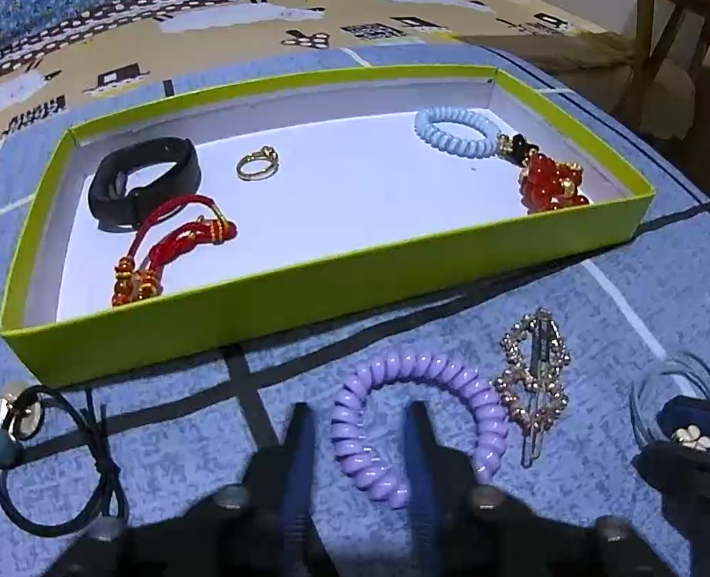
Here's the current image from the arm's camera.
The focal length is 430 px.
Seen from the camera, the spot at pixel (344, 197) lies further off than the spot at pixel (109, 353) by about 7.8 cm.
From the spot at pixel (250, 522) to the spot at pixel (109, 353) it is 7.7 cm.
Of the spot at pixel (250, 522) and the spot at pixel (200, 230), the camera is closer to the spot at pixel (250, 522).
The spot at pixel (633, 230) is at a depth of 18.5 cm.
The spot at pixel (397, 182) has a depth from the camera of 20.7 cm.
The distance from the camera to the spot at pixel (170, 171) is 18.0 cm.
